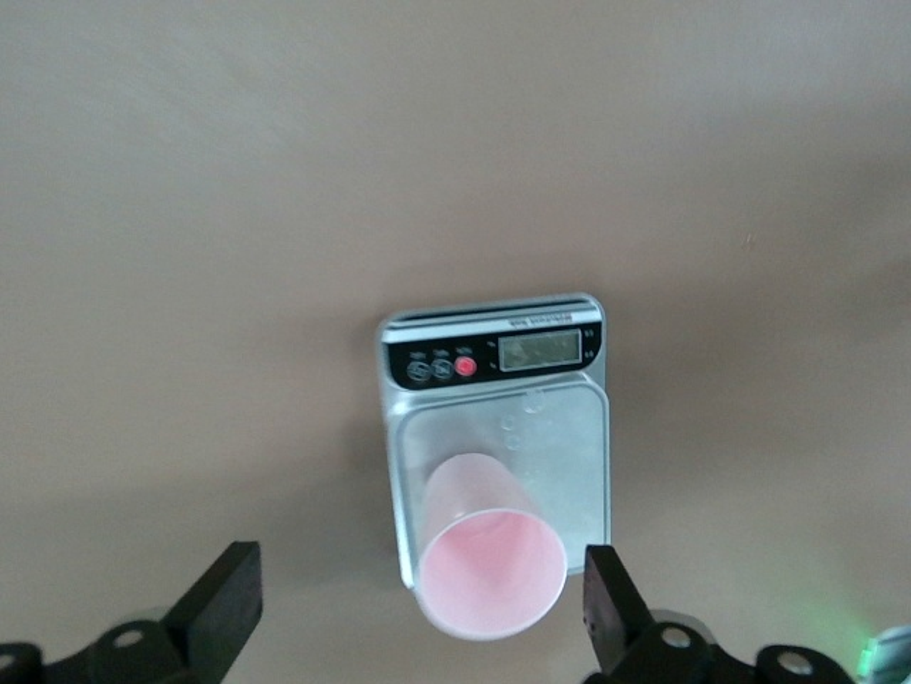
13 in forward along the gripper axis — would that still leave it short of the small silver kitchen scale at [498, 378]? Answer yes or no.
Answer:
No.
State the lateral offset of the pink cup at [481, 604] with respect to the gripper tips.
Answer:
0.9 in to the right.
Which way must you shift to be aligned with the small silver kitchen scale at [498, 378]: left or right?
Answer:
Right.
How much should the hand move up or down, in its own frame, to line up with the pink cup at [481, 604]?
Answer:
3.5 in down.
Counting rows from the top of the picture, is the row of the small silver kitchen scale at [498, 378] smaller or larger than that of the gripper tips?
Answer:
Smaller.
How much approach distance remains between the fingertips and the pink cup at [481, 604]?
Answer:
5.0 in.
